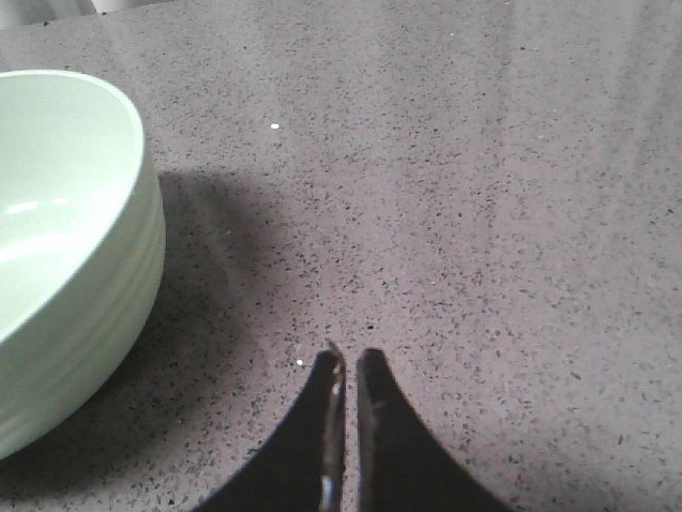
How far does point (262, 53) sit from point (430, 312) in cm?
29.8

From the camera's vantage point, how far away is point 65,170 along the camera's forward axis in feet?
0.94

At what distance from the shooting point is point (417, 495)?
0.212 ft

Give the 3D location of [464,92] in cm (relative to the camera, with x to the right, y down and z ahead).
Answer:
(8.5, -11.3, 36.2)

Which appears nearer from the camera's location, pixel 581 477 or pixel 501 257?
pixel 581 477

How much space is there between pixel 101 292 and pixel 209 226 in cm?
13.6

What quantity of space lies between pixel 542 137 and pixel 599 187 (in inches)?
2.03

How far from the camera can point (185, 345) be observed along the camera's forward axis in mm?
257

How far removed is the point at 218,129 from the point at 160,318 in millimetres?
163

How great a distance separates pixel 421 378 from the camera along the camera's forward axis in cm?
22.7

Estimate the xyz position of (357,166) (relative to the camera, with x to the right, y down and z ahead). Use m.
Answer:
(0.010, -0.056, 0.326)

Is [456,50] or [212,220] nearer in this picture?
[212,220]

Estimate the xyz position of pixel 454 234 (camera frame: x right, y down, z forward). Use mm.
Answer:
(60, -12, 278)

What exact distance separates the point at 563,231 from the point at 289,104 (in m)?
0.22

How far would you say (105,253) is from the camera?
17.3cm

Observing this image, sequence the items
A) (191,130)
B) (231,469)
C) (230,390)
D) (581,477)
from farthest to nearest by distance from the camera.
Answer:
(191,130), (230,390), (231,469), (581,477)

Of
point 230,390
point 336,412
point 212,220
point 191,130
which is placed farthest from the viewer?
point 191,130

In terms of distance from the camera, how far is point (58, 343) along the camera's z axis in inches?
6.60

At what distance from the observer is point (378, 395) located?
91 millimetres

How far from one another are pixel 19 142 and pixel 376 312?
8.13 inches

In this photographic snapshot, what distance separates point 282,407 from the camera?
22.8cm

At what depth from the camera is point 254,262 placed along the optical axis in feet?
0.94

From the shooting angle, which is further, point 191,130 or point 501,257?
point 191,130
